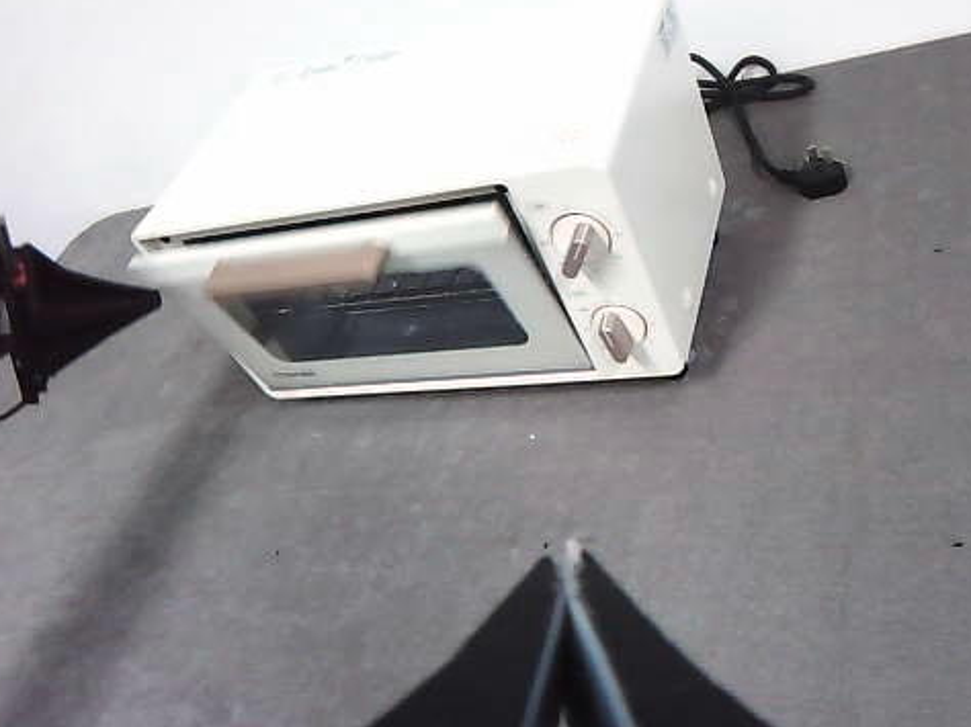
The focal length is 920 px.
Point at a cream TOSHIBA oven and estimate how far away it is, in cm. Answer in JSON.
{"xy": [478, 207], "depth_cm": 55.2}
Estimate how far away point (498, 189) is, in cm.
54.2
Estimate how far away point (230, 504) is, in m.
0.737
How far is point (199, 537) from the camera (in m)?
0.723
